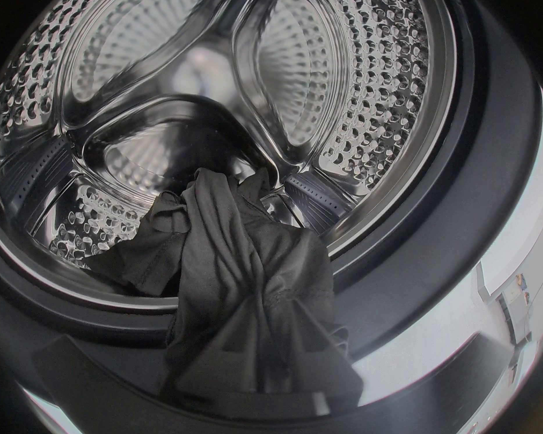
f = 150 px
Distance, point (x=352, y=222) to point (x=171, y=123)?
[A] 19 in
[B] 10 in
[C] 35 in
B
Distance, point (x=371, y=250) to point (x=171, y=99)?
[A] 24 in
[B] 11 in
[C] 50 in
B
Distance, point (x=273, y=101) to point (x=355, y=136)?
[A] 6 in
[B] 12 in
A
Looking at this photo, what's the depth of point (x=371, y=250)?
[A] 2 in
[B] 1 in
[C] 8 in
[D] 4 in
D
Guess how far point (x=355, y=136) is from the lens.
[A] 3 in
[B] 9 in
[C] 5 in
[D] 2 in
B
